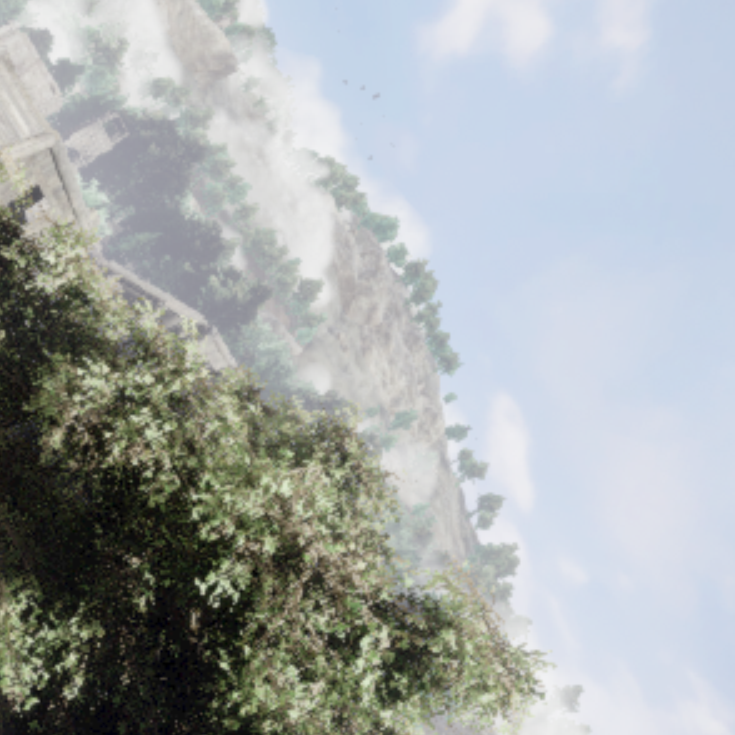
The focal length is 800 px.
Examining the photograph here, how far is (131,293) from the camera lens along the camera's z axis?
4625 cm

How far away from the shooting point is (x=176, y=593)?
371 inches

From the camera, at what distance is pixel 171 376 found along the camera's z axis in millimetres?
8625

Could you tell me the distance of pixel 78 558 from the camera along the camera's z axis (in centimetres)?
845

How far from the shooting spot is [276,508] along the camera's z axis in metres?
5.99

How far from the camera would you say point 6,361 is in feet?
28.4

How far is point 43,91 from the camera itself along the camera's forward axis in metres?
46.7

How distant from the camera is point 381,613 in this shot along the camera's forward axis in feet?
26.1
